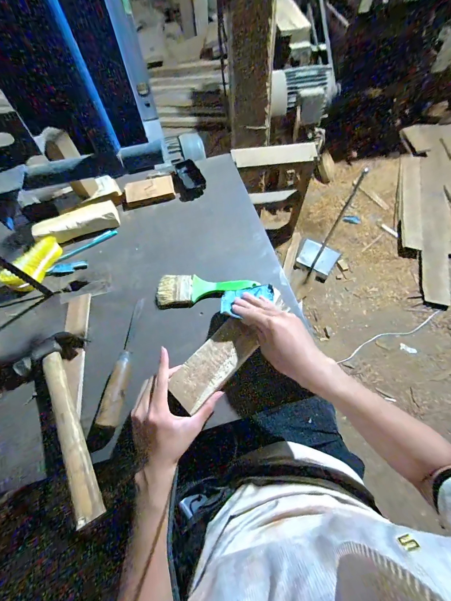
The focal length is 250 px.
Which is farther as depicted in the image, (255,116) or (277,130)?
(277,130)

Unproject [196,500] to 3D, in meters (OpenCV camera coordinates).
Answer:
(-0.049, 0.340, 0.434)

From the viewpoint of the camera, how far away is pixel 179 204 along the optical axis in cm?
63.1

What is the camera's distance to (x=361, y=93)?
1.40m

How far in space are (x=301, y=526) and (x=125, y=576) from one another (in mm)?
237

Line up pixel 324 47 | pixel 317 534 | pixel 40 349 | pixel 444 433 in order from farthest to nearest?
pixel 324 47 > pixel 444 433 > pixel 40 349 > pixel 317 534

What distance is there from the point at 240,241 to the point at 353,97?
147.3cm

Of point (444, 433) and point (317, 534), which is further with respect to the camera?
point (444, 433)

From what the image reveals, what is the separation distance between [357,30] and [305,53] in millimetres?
230

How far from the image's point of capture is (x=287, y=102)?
3.756 feet

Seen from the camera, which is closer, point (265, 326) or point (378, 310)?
point (265, 326)

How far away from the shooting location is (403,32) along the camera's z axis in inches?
44.63

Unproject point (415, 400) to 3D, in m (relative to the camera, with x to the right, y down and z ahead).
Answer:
(0.815, 0.428, 1.094)

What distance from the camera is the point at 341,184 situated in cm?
163.8

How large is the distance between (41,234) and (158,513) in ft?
1.82

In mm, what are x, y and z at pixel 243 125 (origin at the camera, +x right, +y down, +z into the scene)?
(79, -764, 1110)

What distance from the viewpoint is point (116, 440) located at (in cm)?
38.7

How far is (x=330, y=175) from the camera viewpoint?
163.0 centimetres

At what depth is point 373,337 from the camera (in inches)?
49.30

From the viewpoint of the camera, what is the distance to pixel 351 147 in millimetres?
1583

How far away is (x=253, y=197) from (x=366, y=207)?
73.9 centimetres

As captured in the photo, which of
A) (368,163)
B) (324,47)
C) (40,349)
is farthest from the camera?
(368,163)

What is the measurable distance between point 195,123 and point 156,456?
2.68m
